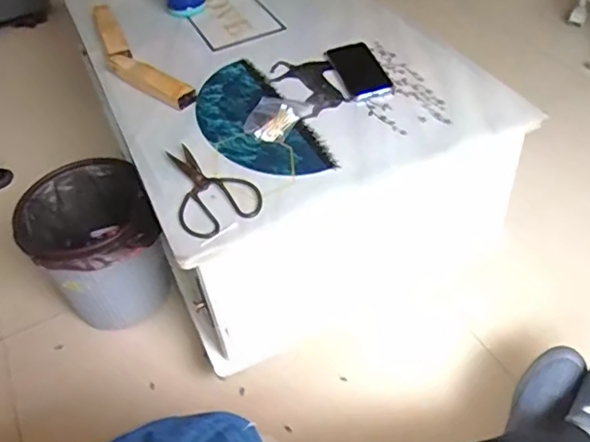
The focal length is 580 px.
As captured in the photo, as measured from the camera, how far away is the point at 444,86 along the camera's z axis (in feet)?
3.193

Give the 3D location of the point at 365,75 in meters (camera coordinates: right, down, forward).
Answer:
(0.122, -0.253, 1.000)

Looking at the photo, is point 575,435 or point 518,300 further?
point 518,300

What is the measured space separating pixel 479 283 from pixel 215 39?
27.58 inches

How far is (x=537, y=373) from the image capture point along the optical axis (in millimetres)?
863

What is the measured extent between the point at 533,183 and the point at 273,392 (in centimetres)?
75.6

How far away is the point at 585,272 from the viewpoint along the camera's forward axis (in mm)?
1181

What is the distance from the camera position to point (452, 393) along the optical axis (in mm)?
1005

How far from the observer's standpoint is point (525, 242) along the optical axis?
1.196m

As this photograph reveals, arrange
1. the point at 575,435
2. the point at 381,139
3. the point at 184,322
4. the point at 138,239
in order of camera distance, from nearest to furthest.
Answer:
the point at 575,435, the point at 381,139, the point at 138,239, the point at 184,322

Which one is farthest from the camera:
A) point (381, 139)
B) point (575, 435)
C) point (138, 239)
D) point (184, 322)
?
point (184, 322)

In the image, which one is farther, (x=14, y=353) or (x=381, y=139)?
(x=14, y=353)

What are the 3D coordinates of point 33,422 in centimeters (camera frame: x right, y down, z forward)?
(-49.2, 38.0, 108.6)

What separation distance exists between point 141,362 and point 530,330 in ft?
2.380

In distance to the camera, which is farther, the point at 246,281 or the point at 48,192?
the point at 48,192

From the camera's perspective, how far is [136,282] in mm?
1133

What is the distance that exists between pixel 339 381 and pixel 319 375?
0.124ft

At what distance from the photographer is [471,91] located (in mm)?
948

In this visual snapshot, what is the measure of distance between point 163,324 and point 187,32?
0.598m

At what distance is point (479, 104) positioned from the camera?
3.018 ft

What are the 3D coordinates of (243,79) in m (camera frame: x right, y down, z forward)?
(-0.093, -0.257, 1.044)

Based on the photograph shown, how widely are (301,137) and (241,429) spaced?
1.745ft

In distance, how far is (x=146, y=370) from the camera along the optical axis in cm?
108.5
